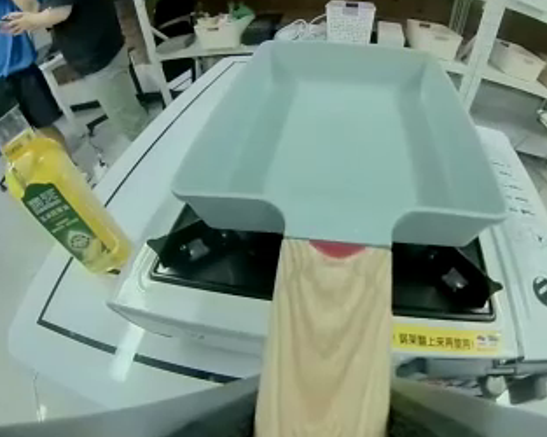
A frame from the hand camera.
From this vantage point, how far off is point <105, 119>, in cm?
approx. 250.8 centimeters
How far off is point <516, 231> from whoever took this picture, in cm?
approx. 14.7 centimeters
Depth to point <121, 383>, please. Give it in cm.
approx. 20.0 centimeters
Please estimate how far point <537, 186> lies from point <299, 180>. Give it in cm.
approx. 216.5 centimeters
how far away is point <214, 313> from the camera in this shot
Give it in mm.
approx. 145 millimeters
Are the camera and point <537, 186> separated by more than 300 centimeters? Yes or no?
no
